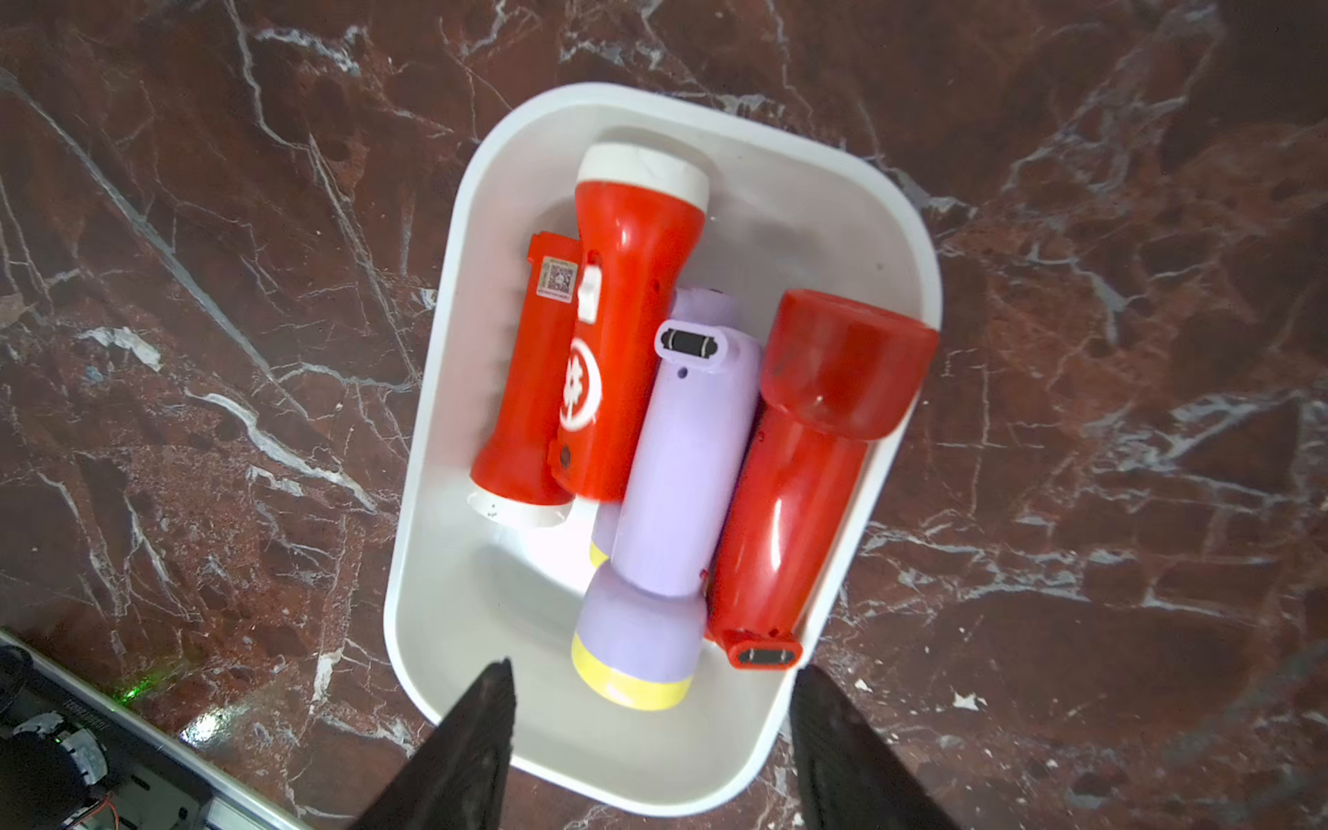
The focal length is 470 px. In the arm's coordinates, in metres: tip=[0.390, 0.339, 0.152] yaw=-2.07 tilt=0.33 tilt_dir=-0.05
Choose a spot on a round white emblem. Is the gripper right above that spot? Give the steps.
Round white emblem: pixel (573, 393)
Spot straight below the gripper: (680, 546)
Error right in the picture ≈ -0.044 m
Error up in the picture ≈ 0.045 m
Picture right, in the arm's axes = (cos(yaw), sin(yaw)) = (cos(-2.07), sin(-2.07)) = (-0.479, -0.878)
Picture up, in the arm's axes = (-sin(yaw), cos(yaw)) = (0.878, -0.479)
Move = error right × picture right + error up × picture up = -0.044 × (-0.479, -0.878) + 0.045 × (0.878, -0.479) = (0.061, 0.017) m
Goal = tip + move = (0.390, 0.339) + (0.061, 0.017) = (0.451, 0.356) m
Distance to move = √(0.061² + 0.017²) = 0.063 m
Lined up (within 0.02 m)? 0.063 ≥ 0.02, so no
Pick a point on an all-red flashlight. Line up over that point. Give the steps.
All-red flashlight: pixel (797, 496)
Spot straight below the gripper: (680, 546)
Error right in the picture ≈ 0.037 m
Error up in the picture ≈ 0.018 m
Picture right, in the arm's axes = (cos(yaw), sin(yaw)) = (cos(-2.07), sin(-2.07)) = (-0.479, -0.878)
Picture up, in the arm's axes = (-sin(yaw), cos(yaw)) = (0.878, -0.479)
Move = error right × picture right + error up × picture up = 0.037 × (-0.479, -0.878) + 0.018 × (0.878, -0.479) = (-0.002, -0.041) m
Goal = tip + move = (0.390, 0.339) + (-0.002, -0.041) = (0.388, 0.298) m
Distance to move = √((-0.002)² + (-0.041)²) = 0.041 m
Lined up before the move (within 0.02 m)? 0.041 ≥ 0.02, so no
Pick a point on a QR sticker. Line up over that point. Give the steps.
QR sticker: pixel (558, 280)
Spot straight below the gripper: (680, 546)
Error right in the picture ≈ -0.054 m
Error up in the picture ≈ 0.085 m
Picture right, in the arm's axes = (cos(yaw), sin(yaw)) = (cos(-2.07), sin(-2.07)) = (-0.479, -0.878)
Picture up, in the arm's axes = (-sin(yaw), cos(yaw)) = (0.878, -0.479)
Move = error right × picture right + error up × picture up = -0.054 × (-0.479, -0.878) + 0.085 × (0.878, -0.479) = (0.100, 0.007) m
Goal = tip + move = (0.390, 0.339) + (0.100, 0.007) = (0.490, 0.346) m
Distance to move = √(0.100² + 0.007²) = 0.100 m
Lined up before the move (within 0.02 m)? 0.100 ≥ 0.02, so no
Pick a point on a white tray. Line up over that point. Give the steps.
White tray: pixel (459, 647)
Spot straight below the gripper: (680, 546)
Error right in the picture ≈ -0.110 m
Error up in the picture ≈ -0.075 m
Picture right, in the arm's axes = (cos(yaw), sin(yaw)) = (cos(-2.07), sin(-2.07)) = (-0.479, -0.878)
Picture up, in the arm's axes = (-sin(yaw), cos(yaw)) = (0.878, -0.479)
Move = error right × picture right + error up × picture up = -0.110 × (-0.479, -0.878) + (-0.075) × (0.878, -0.479) = (-0.013, 0.133) m
Goal = tip + move = (0.390, 0.339) + (-0.013, 0.133) = (0.377, 0.472) m
Distance to move = √((-0.013)² + 0.133²) = 0.134 m
Lined up before the move (within 0.02 m)? 0.134 ≥ 0.02, so no
